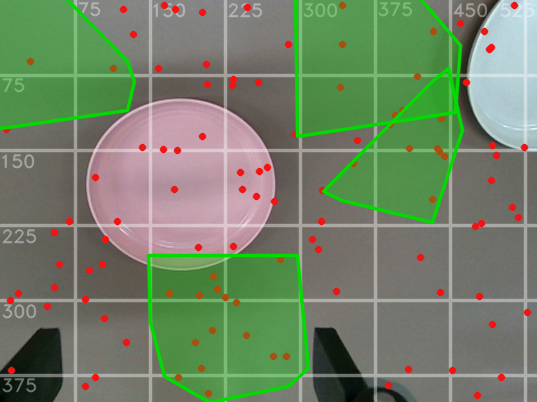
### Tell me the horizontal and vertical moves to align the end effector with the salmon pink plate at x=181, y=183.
left: 27 mm; up: 26 mm

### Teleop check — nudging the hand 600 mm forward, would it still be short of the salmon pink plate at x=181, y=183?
no

